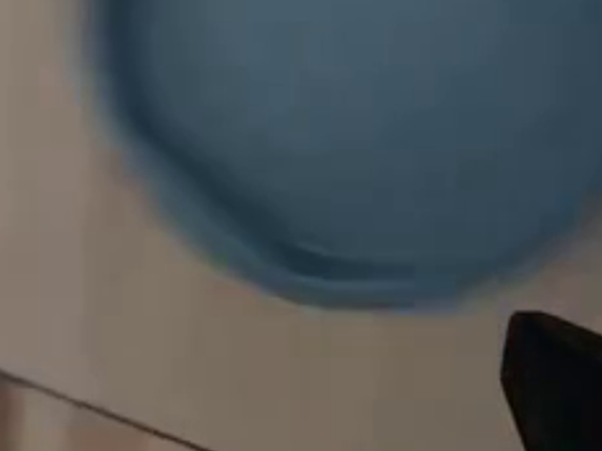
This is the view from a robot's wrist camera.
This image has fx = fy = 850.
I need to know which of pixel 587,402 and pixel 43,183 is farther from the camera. pixel 43,183
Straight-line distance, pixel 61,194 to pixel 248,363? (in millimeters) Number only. 61
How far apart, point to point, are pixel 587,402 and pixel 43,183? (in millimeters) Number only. 145
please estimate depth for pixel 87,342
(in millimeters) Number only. 211
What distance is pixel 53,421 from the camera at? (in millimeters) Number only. 283
